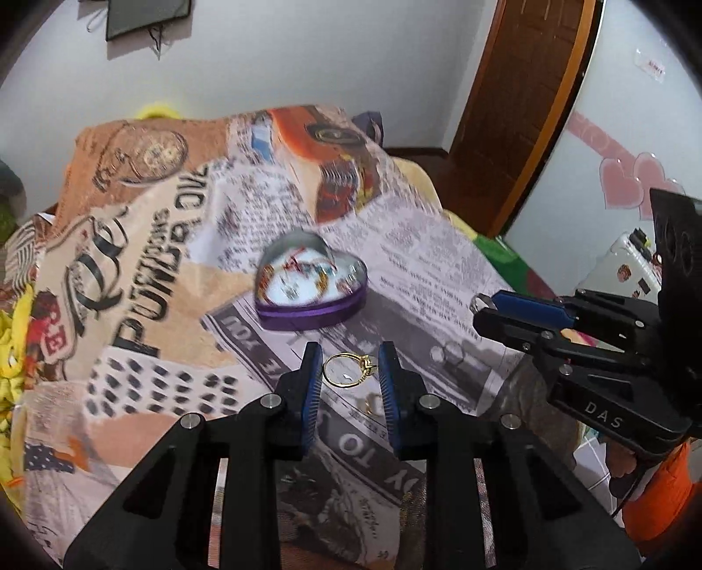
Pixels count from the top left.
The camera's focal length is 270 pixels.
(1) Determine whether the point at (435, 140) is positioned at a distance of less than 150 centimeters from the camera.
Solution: No.
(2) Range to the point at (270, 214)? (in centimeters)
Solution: 31 centimeters, roughly.
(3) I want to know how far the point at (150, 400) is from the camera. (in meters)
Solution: The depth is 0.13 meters.
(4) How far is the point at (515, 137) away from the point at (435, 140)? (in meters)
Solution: Looks like 0.72 meters.
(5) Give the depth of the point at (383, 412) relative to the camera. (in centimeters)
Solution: The depth is 18 centimeters.
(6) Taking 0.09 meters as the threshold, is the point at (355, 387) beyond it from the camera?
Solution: Yes.
